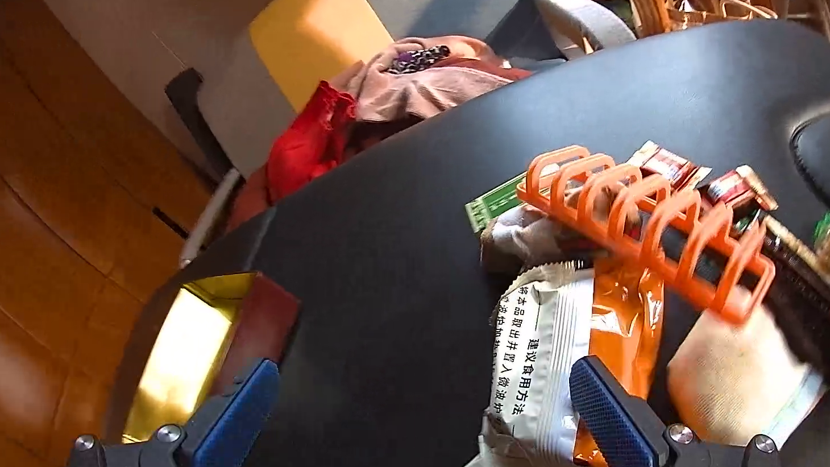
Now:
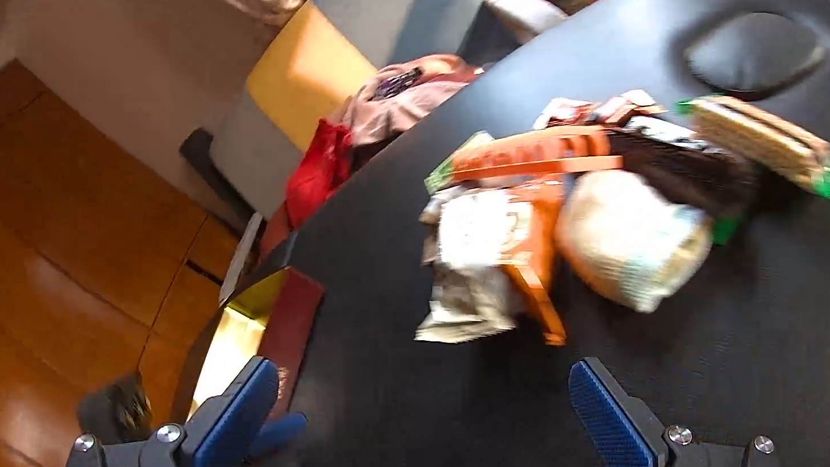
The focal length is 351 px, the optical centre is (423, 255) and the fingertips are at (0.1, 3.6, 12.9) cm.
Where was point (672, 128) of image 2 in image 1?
[800, 247]
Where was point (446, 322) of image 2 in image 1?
out of view
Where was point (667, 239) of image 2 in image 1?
[793, 416]
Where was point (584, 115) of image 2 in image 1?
[688, 179]
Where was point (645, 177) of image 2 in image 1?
[777, 316]
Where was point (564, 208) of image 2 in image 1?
[687, 340]
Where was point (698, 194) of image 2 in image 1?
[816, 348]
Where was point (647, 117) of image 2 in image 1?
[771, 217]
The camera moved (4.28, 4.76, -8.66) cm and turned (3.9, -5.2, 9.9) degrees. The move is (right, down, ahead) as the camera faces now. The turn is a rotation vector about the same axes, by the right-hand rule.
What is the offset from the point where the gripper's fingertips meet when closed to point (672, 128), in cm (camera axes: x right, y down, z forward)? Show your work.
Match in image 1: (800, 247)
Lens distortion: too large to triangulate
Estimated depth: about 17.4 cm
Right of the camera: about 16.2 cm
Down from the camera: about -8.3 cm
Offset = (right, down, depth) - fingertips = (16.2, -8.3, 17.4) - (0.1, 3.6, 12.9) = (16.1, -11.9, 4.5) cm
If I closed now, would that point be between the fingertips? no
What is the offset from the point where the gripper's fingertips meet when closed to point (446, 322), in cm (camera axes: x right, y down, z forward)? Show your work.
Match in image 1: out of view, so can't triangulate
Estimated depth: about 19.5 cm
Right of the camera = (x - centre x) * depth / focal length = (446 - 423) * 19.5 / 351 = 1.3 cm
Down from the camera = (y - centre y) * depth / focal length = (322 - 255) * 19.5 / 351 = 3.7 cm
Offset = (right, down, depth) - fingertips = (1.3, 3.7, 19.5) - (0.1, 3.6, 12.9) = (1.2, 0.1, 6.6) cm
If I closed now, would that point be between the fingertips? no
